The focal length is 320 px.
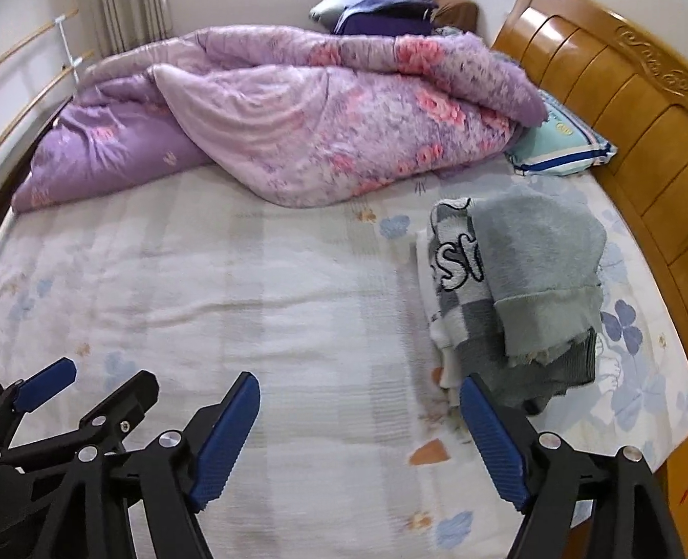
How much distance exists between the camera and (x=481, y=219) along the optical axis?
398 millimetres

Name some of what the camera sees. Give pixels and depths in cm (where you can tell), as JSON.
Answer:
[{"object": "teal pillow", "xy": [562, 146], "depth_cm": 73.4}, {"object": "wooden headboard", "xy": [665, 131]}, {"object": "rumpled purple floral quilt", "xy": [305, 120], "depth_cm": 63.4}, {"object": "grey sweatshirt", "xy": [536, 274], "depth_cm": 32.6}]

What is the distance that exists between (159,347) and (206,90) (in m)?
0.609

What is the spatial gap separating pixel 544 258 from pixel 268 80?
2.385ft

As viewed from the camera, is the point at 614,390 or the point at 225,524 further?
the point at 614,390

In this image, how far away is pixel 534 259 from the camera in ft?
1.083

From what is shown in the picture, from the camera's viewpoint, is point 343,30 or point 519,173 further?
point 343,30

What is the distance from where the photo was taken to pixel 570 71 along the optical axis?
779 millimetres

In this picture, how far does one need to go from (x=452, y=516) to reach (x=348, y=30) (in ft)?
7.352

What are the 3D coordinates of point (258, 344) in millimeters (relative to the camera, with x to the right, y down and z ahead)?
(-141, 106, 498)

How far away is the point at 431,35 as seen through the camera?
1512 millimetres

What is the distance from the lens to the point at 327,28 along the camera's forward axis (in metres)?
1.759

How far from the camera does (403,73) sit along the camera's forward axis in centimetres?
65.7

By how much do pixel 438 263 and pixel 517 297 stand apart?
140mm

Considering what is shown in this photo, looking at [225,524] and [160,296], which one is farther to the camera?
[160,296]

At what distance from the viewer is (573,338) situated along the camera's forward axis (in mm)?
356

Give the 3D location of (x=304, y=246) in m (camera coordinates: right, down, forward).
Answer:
(-0.076, -0.063, 0.600)

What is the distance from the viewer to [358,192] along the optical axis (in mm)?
648
